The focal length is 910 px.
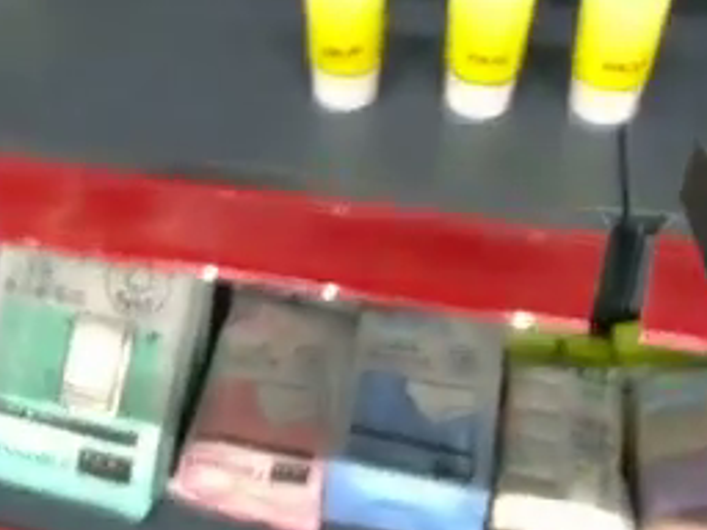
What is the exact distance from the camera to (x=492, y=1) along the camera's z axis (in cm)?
33.7

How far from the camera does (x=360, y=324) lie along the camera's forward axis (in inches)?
30.58

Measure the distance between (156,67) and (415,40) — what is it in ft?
0.392

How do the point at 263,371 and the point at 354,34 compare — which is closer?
the point at 354,34

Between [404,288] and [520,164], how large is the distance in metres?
0.066

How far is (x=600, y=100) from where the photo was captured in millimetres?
367

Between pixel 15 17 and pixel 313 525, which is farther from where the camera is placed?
pixel 313 525

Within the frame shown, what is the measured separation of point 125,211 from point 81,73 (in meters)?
0.080

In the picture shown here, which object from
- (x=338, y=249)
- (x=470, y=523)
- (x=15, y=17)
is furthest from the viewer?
(x=470, y=523)

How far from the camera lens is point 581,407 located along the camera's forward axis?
0.738 m

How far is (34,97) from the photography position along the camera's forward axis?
1.264 feet

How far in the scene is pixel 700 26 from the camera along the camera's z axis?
428 millimetres

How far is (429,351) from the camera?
0.757 m

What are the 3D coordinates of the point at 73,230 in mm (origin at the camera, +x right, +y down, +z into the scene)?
(-117, -14, 370)

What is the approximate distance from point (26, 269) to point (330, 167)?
444mm

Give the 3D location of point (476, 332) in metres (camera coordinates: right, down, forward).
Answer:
(0.098, 0.054, 0.775)

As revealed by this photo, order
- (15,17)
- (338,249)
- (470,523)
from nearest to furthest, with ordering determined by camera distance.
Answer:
(338,249), (15,17), (470,523)

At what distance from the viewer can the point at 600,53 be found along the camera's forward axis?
0.353 m

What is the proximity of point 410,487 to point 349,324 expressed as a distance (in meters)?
0.154

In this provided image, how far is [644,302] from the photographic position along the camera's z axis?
0.343 metres

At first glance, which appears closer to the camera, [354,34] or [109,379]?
[354,34]

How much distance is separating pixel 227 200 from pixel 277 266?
0.033 metres

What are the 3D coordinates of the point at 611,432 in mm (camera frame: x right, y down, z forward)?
(192, 125, 727)
